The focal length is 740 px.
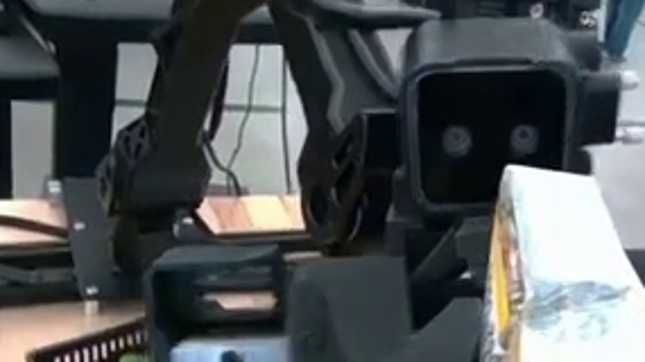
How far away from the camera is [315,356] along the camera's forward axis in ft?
0.592

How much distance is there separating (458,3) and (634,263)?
115mm

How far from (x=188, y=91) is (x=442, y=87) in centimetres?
43.1

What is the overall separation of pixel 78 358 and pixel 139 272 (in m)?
0.139

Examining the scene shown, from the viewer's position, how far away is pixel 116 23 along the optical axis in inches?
39.77

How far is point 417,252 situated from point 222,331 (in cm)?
5.8

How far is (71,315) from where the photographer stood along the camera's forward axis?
2.366 ft

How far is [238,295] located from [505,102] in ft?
0.294

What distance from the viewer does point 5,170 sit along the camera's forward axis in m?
1.514

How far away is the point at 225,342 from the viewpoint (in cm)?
20.4

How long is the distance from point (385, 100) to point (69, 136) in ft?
2.432

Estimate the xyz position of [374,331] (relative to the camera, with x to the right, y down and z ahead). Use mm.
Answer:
(13, 35, 171)

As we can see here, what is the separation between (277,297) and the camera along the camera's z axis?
0.205 meters

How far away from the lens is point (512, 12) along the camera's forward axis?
0.246 m

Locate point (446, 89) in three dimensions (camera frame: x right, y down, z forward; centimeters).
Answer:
(3.4, -2.5, 19.6)

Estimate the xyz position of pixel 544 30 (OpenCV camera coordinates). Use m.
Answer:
(0.065, -0.044, 0.208)

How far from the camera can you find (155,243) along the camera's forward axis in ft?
2.432

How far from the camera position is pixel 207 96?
610 mm
